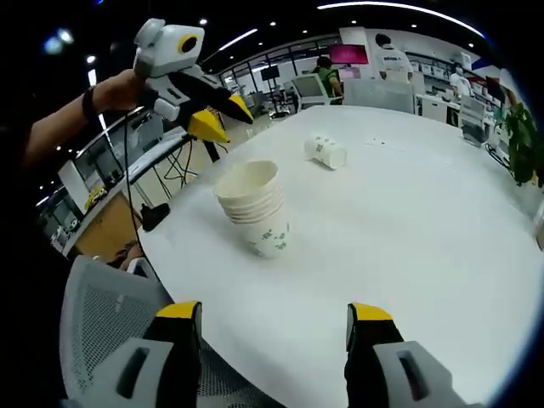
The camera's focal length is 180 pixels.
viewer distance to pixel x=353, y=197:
294 mm
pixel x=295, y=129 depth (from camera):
660 mm
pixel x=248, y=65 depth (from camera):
3872 mm
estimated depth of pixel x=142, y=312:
192 mm
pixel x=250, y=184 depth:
220 mm
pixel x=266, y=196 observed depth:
173 mm
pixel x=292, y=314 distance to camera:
183 mm
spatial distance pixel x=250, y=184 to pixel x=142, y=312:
259 mm
